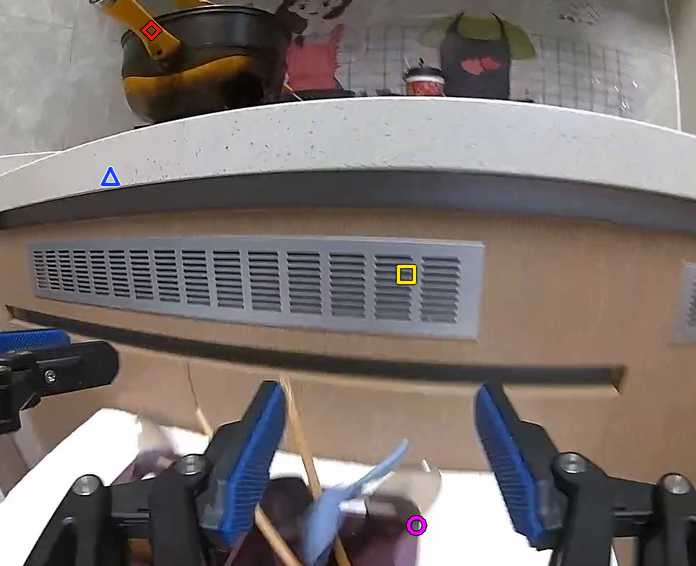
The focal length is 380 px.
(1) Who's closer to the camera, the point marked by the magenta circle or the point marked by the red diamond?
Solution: The point marked by the magenta circle
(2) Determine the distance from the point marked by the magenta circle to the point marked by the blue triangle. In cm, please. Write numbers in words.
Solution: Thirty-nine centimetres
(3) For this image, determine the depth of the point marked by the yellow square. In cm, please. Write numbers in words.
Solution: Thirty centimetres
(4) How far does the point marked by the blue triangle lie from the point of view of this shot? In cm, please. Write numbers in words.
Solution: Thirty-two centimetres
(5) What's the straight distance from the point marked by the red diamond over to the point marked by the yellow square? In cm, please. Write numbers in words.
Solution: Forty-five centimetres
